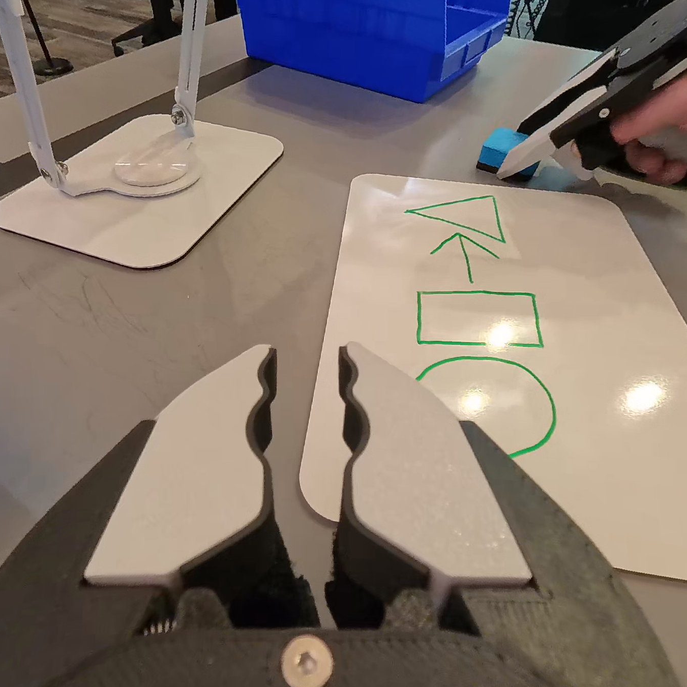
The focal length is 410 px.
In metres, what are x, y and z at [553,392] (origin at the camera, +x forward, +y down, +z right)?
(0.240, 0.029, 0.116)

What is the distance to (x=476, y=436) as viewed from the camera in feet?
0.30

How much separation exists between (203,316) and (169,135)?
0.799 feet

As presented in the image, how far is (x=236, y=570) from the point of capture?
0.212 ft

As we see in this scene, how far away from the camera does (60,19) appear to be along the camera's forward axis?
11.250 ft

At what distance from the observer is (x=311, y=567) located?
0.16 metres

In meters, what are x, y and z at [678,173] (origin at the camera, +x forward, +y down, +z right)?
(0.373, -0.133, 0.266)

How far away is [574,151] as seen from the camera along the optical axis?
1.186 feet

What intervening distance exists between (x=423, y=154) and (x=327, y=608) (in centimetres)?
40.8

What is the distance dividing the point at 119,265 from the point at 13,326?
0.254 feet

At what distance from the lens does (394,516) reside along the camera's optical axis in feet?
0.23

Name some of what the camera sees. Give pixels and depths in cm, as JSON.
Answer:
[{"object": "eraser", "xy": [498, 150], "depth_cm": 40.0}, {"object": "whiteboard", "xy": [611, 369], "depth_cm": 25.6}, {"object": "blue bin", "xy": [374, 16], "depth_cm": 48.4}]

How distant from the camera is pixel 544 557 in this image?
0.07 m

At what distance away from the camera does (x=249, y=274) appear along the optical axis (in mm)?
288

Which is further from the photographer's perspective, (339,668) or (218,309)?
(218,309)

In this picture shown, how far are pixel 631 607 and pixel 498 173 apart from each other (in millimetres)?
403
